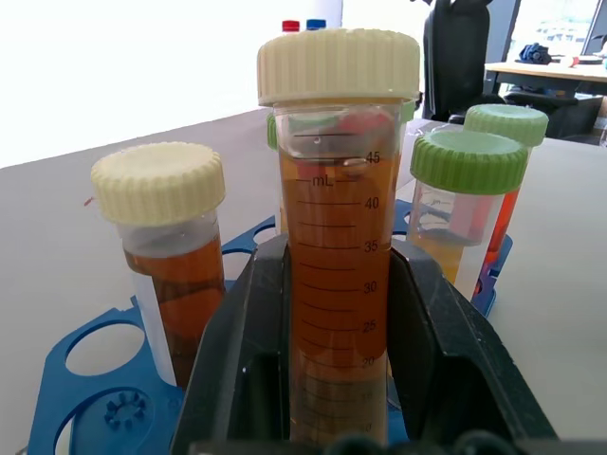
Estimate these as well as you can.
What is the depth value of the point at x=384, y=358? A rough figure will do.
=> Somewhere near 4 inches.
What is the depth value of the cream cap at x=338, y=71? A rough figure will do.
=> Somewhere near 3 inches.
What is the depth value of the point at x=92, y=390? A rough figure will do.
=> Somewhere near 5 inches.
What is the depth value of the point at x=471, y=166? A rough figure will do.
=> Somewhere near 4 inches.
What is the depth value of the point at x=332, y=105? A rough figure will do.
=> Somewhere near 3 inches.
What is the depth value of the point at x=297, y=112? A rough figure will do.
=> Somewhere near 3 inches.
